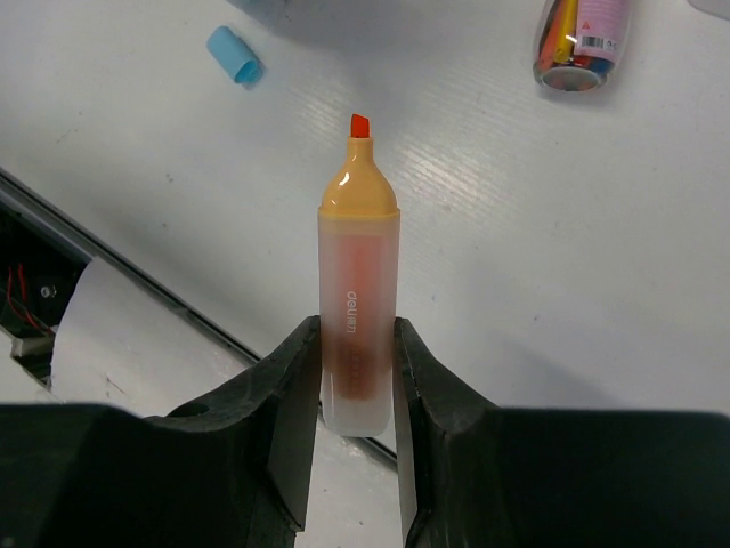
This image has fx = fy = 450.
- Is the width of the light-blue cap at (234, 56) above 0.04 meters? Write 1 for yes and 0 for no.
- 0
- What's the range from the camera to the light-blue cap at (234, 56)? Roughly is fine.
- 0.33 meters
